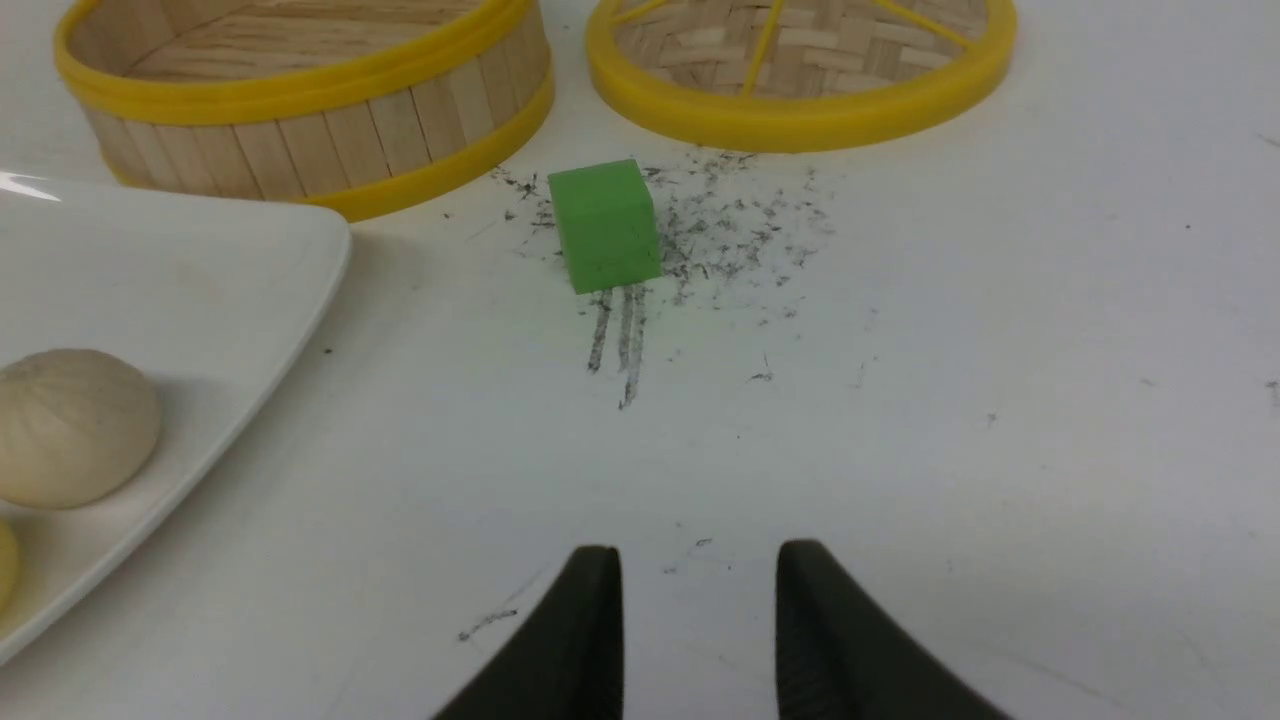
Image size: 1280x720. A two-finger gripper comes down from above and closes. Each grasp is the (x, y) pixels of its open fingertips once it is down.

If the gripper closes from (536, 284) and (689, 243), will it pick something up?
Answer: Yes

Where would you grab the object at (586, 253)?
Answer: [[534, 259], [677, 231]]

